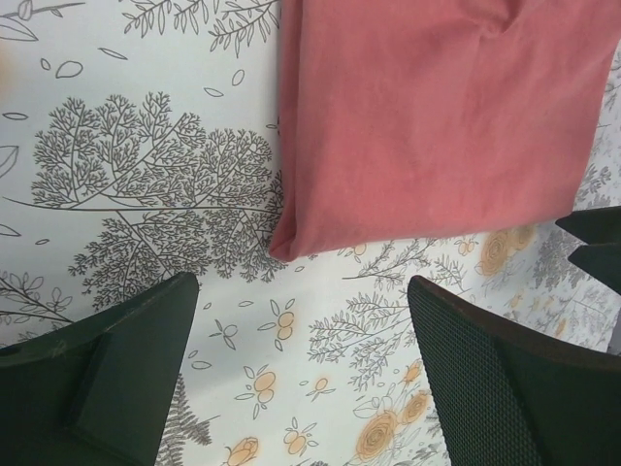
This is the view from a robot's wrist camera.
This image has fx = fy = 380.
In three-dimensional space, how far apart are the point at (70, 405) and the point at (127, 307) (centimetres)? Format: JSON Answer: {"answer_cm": 3.7}
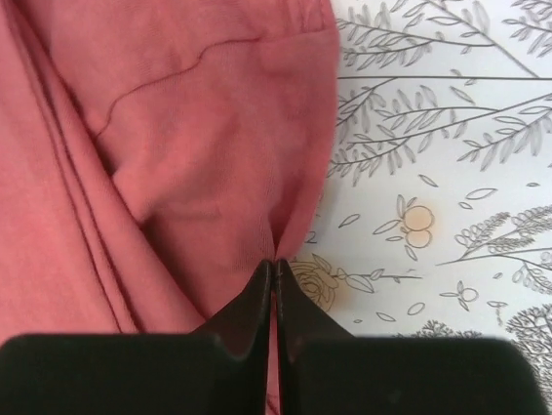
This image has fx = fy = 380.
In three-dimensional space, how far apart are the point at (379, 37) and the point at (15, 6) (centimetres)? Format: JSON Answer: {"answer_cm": 12.6}
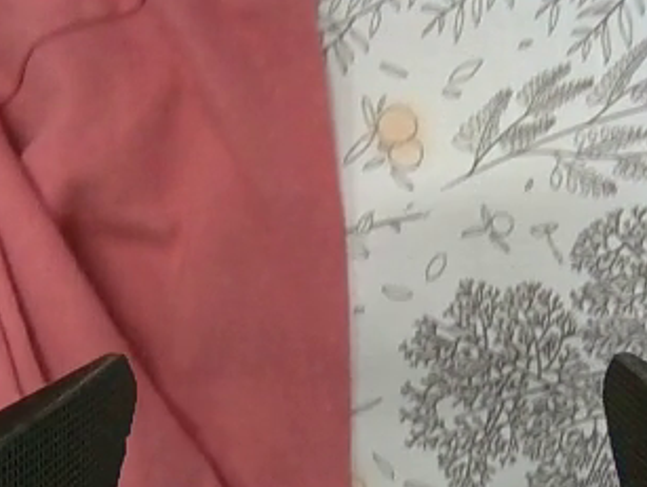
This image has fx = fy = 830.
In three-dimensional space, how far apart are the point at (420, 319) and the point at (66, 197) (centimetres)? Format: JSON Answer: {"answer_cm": 9.7}
